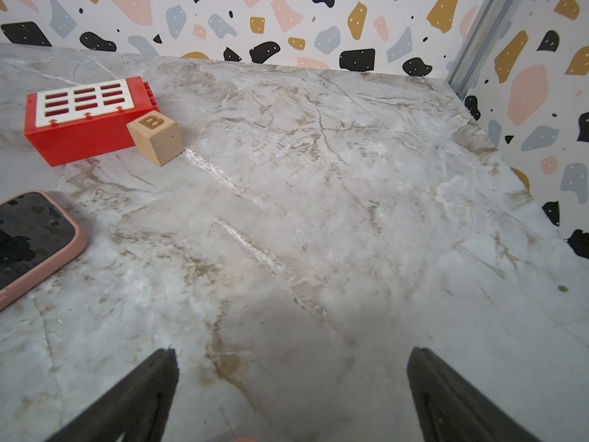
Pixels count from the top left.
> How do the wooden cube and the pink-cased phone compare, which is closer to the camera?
The pink-cased phone.
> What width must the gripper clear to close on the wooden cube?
About 41 millimeters.
